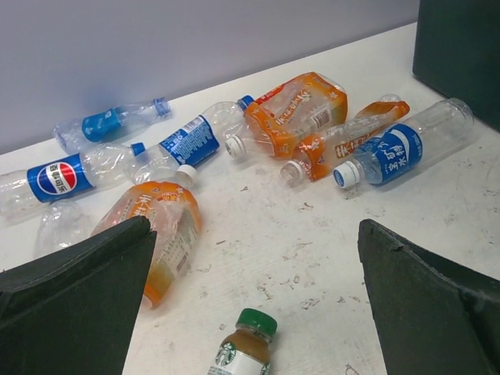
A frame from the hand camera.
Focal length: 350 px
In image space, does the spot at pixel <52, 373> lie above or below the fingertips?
Below.

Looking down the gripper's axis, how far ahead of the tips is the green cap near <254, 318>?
3.5 cm.

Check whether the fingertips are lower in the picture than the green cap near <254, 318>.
No.

